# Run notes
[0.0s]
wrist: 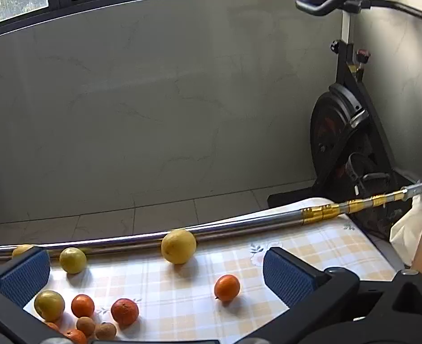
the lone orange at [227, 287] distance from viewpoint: 0.45 m
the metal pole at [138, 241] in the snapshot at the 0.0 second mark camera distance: 0.58 m
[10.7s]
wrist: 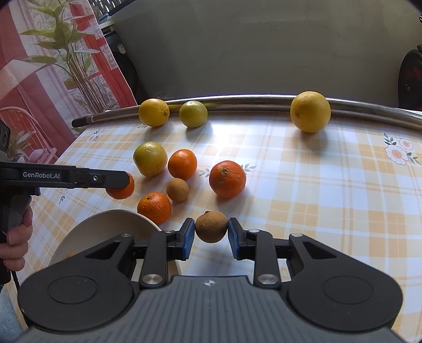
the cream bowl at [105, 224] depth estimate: 0.21 m
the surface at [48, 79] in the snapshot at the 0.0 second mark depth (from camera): 1.35 m
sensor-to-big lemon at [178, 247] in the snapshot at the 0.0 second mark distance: 0.52 m
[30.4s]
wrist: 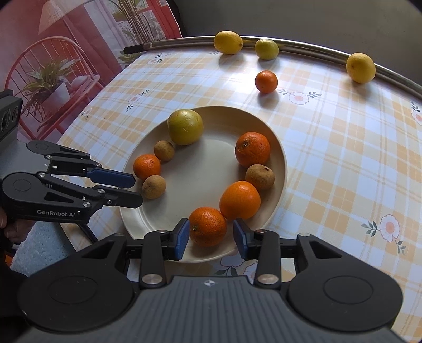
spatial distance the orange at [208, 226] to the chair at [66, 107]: 0.89 m
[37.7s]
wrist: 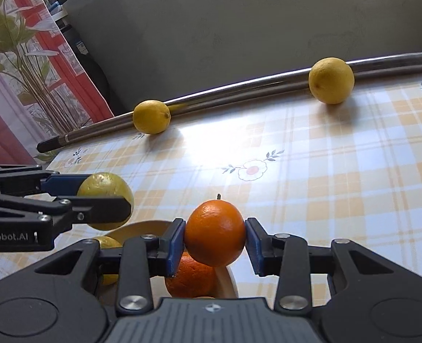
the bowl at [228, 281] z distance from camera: 0.17 m
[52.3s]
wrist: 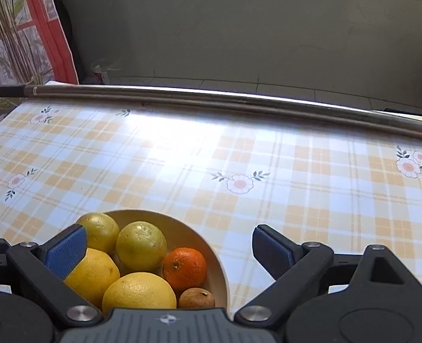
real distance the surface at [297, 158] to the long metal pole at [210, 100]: 0.17 m
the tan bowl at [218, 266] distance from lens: 0.25 m
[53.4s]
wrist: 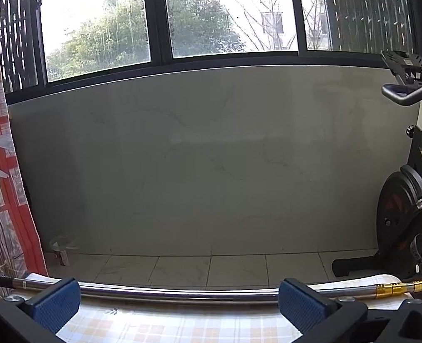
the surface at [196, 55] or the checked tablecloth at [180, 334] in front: the checked tablecloth at [180, 334]
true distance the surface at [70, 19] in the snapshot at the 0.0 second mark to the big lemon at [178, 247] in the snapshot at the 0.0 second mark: 1.20 m
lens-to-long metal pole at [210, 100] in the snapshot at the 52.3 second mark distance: 0.46 m
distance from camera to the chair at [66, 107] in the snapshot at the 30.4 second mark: 0.67 m
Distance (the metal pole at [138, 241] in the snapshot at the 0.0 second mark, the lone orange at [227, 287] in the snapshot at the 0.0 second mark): 0.20 m
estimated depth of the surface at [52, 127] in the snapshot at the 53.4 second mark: 1.56 m
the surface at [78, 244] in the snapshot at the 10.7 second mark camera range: 0.20 m
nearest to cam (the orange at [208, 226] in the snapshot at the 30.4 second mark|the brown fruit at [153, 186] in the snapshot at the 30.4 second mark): the orange
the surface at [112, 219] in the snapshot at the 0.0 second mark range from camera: 1.59 m
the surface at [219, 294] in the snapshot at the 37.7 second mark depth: 0.18 m
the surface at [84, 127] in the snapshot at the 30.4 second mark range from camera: 0.39 m
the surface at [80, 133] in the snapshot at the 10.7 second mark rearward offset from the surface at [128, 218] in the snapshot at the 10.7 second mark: 0.58 m
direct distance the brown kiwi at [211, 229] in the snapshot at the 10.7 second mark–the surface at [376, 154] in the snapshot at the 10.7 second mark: 0.23 m
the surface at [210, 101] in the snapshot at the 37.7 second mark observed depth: 0.41 m
